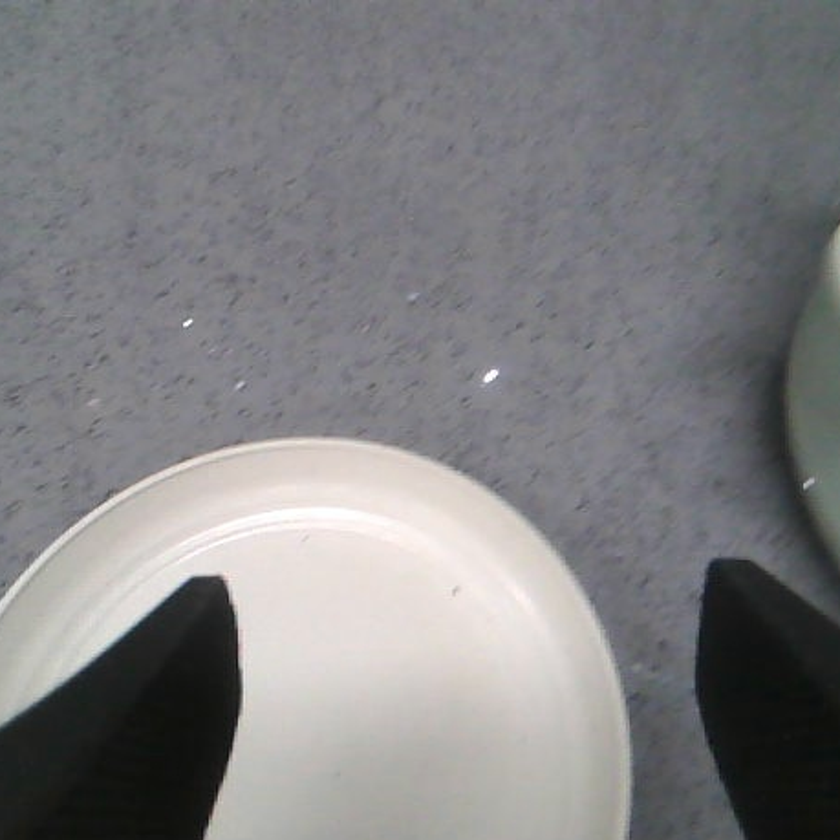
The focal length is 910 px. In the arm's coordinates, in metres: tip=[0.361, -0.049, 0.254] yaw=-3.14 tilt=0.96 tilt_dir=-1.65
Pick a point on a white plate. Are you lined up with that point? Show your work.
White plate: at (361, 734)
Spot straight below the gripper: (380, 837)
Gap right in the picture ≈ -0.008 m
Gap up in the picture ≈ 0.028 m
Picture right, in the arm's axes = (cos(yaw), sin(yaw)) = (cos(-3.14), sin(-3.14)) = (-1.000, -0.002)
Picture up, in the arm's axes = (-sin(yaw), cos(yaw)) = (0.002, -1.000)
Move = gap right × picture right + gap up × picture up = -0.008 × (-1.000, -0.002) + 0.028 × (0.002, -1.000) = (0.008, -0.028) m
New position = tip + move = (0.361, -0.049) + (0.008, -0.028) = (0.369, -0.077) m
Distance to move = √(0.008² + (-0.028)²) = 0.029 m
Lined up (within 0.02 m)? 0.029 ≥ 0.02, so no
